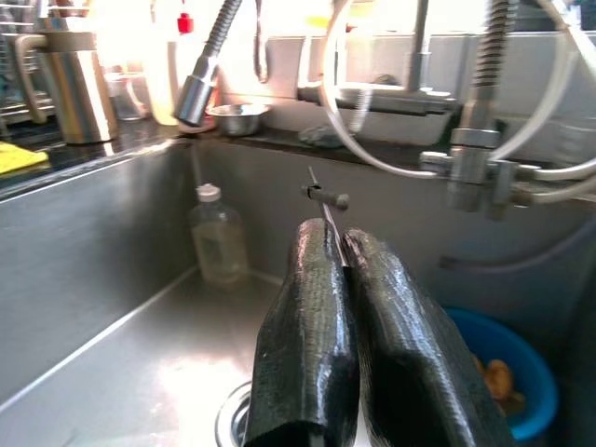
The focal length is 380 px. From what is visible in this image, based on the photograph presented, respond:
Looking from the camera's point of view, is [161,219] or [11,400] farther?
[161,219]

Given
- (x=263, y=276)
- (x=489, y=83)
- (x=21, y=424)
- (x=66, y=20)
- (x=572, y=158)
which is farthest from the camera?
(x=263, y=276)

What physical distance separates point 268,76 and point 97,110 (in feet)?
0.794

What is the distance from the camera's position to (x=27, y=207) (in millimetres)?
394

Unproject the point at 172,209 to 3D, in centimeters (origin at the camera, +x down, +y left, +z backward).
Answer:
(-1.0, 18.4, -55.5)

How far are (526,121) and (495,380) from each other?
0.889 feet

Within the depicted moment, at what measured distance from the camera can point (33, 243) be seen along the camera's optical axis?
40.5 centimetres

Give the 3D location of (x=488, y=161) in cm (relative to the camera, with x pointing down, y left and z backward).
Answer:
(-3.4, -12.0, -23.3)

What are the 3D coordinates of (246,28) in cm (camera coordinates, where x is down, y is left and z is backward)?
(-26.6, 7.0, -52.6)

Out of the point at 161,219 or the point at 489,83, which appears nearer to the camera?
the point at 489,83

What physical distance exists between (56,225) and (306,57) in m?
0.355

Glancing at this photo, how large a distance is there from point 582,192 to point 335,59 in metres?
0.289

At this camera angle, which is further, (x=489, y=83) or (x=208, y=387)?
(x=208, y=387)

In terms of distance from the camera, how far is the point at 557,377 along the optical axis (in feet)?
1.161

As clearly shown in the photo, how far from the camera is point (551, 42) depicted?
1.172 feet

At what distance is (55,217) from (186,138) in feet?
0.689

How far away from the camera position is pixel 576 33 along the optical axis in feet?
0.887

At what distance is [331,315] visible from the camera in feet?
0.201

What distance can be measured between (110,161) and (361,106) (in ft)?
1.029

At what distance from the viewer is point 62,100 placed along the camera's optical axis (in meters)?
0.496

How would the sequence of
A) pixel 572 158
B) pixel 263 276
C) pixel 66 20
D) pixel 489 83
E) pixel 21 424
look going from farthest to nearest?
pixel 263 276 > pixel 66 20 > pixel 21 424 > pixel 572 158 > pixel 489 83

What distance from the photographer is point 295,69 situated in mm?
505

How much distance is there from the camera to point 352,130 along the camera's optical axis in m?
0.393
